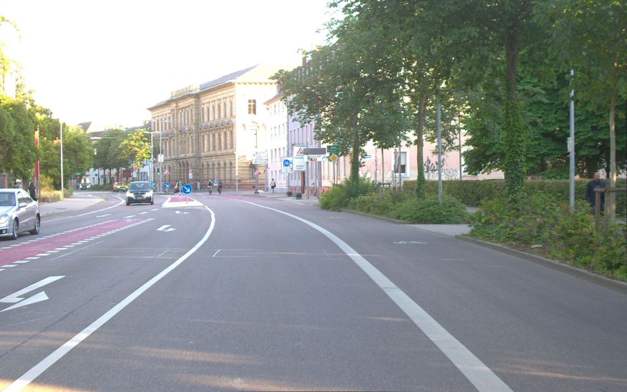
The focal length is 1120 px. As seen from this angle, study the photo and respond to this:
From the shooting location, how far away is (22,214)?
3028 cm

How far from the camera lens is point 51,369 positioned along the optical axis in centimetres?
897

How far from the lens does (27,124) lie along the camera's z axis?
216 feet

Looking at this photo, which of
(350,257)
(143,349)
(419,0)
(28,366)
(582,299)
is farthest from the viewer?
(419,0)

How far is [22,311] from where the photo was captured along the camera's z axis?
13083 mm

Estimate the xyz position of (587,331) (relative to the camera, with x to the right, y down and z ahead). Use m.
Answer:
(2.87, 1.44, 11.62)

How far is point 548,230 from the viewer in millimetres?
24539

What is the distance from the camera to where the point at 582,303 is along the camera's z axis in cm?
1422

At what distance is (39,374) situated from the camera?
347 inches

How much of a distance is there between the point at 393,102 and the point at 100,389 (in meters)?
35.2

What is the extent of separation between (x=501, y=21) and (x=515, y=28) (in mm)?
696

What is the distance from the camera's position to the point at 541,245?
23.0 m

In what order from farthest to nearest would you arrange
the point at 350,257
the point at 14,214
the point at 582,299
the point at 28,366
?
the point at 14,214 → the point at 350,257 → the point at 582,299 → the point at 28,366

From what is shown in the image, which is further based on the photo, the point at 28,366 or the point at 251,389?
the point at 28,366

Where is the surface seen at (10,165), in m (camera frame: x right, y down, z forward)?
(-18.06, -1.58, 67.17)

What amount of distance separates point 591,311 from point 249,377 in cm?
602

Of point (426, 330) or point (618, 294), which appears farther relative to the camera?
point (618, 294)

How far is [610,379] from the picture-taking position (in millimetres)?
8853

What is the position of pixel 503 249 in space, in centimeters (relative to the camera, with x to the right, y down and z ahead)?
(419, 124, 2443)

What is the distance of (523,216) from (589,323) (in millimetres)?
14590

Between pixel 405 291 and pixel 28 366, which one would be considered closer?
pixel 28 366

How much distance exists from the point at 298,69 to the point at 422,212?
19040 millimetres

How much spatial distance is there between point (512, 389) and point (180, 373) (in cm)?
262
